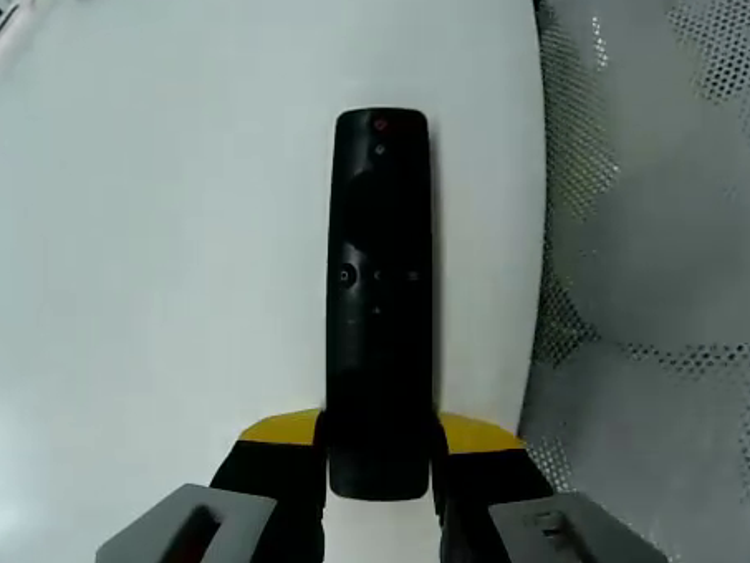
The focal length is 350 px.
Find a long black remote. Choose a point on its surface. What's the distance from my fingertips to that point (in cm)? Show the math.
Where the fingertips would meet: at (378, 371), depth: about 12.4 cm
Long black remote: at (379, 244), depth: about 11.1 cm
Forward = object depth - fingertip depth = 11.1 - 12.4 = -1.3 cm
Right of the fingertips: about 0.1 cm
Down from the fingertips: about -4.8 cm
Straight-line distance = sqrt(forward^2 + right^2 + down^2) = sqrt((-1.3)^2 + 0.1^2 + (-4.8)^2) = 5.0 cm
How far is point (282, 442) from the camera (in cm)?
8.4
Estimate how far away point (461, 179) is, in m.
0.144
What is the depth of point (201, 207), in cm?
14.7
